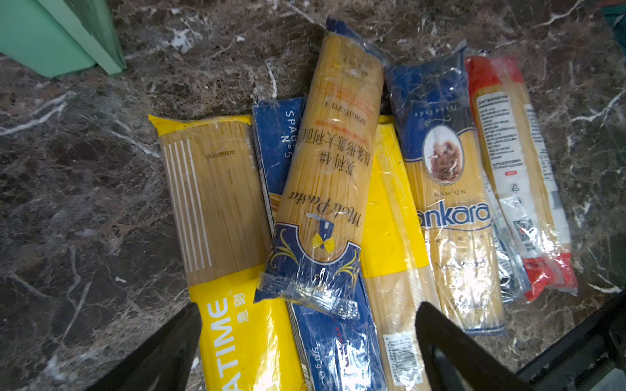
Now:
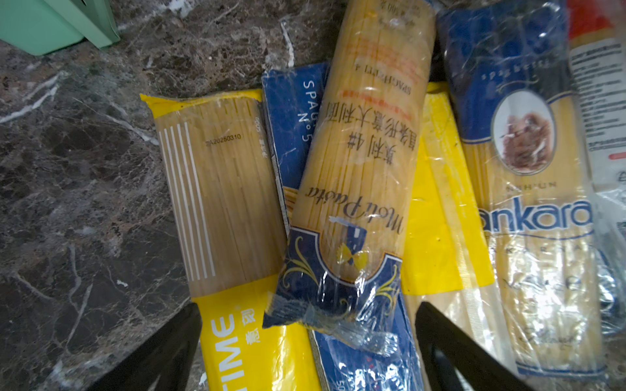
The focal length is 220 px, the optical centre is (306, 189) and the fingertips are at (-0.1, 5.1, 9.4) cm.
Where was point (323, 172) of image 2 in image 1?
[301, 180]
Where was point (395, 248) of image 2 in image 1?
[355, 237]
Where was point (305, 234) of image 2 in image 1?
[288, 226]
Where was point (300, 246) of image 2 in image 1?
[284, 236]
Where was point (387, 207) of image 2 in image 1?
[349, 206]
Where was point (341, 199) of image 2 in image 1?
[315, 200]
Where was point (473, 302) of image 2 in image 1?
[413, 280]
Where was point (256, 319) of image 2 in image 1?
[246, 301]
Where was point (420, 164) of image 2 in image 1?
[374, 176]
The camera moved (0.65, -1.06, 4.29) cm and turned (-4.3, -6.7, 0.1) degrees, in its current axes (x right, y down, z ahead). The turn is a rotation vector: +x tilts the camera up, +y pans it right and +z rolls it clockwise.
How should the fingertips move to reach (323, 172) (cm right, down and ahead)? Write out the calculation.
In image 1: (301, 180)
Lens distortion: small
Without the rotation = (301, 180) rotated by (4.3, 6.7, -0.1) degrees = (327, 163)
Shift in y = 163 - 172 = -9 px, too small to triangulate
Estimated depth ≈ 14.1 cm
Right of the camera = (x - centre x) · depth / focal length = (323 - 306) · 14.1 / 220 = 1.1 cm
Down from the camera = (y - centre y) · depth / focal length = (172 - 189) · 14.1 / 220 = -1.1 cm
Offset = (right, down, depth) - fingertips = (1.1, -1.1, 14.1) - (-0.1, 5.1, 9.4) = (1.2, -6.2, 4.7) cm
Would the fingertips close on that exact spot? no
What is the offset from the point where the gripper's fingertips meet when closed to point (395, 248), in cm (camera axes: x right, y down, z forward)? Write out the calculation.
In image 1: (355, 237)
Lens distortion: small
Without the rotation = (355, 237) rotated by (4.3, 6.7, -0.1) degrees = (382, 221)
Shift in y = 221 - 248 = -27 px
Pixels from centre = 221 - 189 = 32 px
Depth = (focal length · move down - pixels from centre · move ahead) / shift = (220 · (-1.06) - 32 · 4.29) / (-27) = (-233.2 - 137.28) / (-27) = -370.48 / (-27) = 13.7 cm
Right of the camera ≈ 5.6 cm
Down from the camera ≈ 3.5 cm
Offset = (right, down, depth) - fingertips = (5.6, 3.5, 13.7) - (-0.1, 5.1, 9.4) = (5.7, -1.6, 4.3) cm
Would the fingertips close on that exact spot? no
